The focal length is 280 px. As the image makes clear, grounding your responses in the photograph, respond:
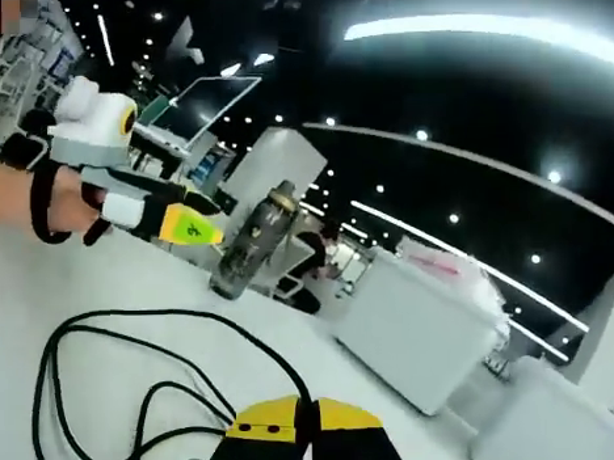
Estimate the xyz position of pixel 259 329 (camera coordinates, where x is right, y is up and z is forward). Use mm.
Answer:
(-84, -170, 452)

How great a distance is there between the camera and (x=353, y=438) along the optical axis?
0.066 meters

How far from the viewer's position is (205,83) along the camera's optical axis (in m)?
0.725

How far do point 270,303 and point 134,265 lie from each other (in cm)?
38.2

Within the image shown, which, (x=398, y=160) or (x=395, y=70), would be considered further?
(x=398, y=160)

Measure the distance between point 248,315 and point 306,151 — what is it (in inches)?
195.49

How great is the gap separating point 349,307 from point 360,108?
11.275 feet

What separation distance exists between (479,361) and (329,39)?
0.788m

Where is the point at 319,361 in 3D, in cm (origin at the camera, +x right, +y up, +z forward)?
(2.3, -24.7, 48.4)

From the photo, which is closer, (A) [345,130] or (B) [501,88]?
(B) [501,88]

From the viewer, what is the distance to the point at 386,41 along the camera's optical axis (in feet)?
7.330

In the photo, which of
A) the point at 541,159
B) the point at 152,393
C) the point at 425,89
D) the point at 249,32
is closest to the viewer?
the point at 152,393

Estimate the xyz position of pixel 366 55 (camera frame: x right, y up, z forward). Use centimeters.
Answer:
(63.3, 195.7, 258.9)

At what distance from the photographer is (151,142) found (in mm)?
507

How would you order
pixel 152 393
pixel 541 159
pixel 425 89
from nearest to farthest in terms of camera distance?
pixel 152 393 < pixel 541 159 < pixel 425 89

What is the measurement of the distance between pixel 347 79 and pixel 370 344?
3368mm

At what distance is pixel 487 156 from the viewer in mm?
2580

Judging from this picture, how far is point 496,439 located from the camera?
0.319m

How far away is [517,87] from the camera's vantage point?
160.8 centimetres

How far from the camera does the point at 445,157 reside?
10.609ft

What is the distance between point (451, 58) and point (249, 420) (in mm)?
2778

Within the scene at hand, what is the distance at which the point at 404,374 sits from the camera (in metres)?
0.550

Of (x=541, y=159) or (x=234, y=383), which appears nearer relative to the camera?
(x=234, y=383)
